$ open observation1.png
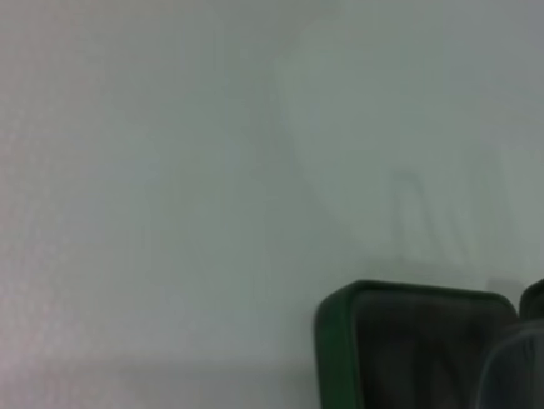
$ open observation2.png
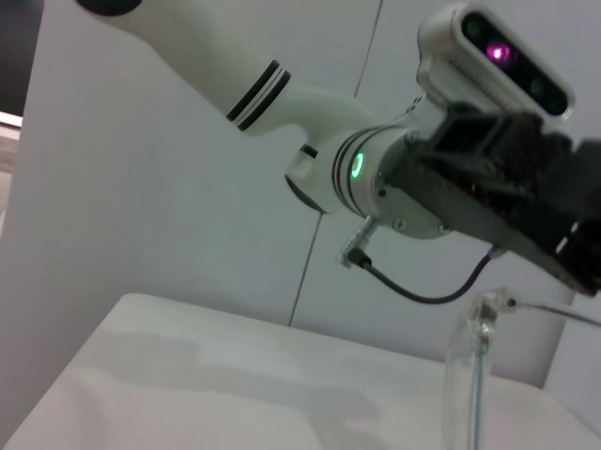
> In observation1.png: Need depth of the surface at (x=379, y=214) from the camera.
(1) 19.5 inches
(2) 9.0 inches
(2) 9.0 inches
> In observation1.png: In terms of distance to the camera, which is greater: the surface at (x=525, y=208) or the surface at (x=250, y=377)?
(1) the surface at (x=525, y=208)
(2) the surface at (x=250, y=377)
(1) the surface at (x=525, y=208)
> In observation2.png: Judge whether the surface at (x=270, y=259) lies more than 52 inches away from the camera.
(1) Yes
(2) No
(2) No
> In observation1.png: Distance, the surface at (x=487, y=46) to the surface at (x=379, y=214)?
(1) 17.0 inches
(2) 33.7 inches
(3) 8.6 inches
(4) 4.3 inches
(4) 4.3 inches
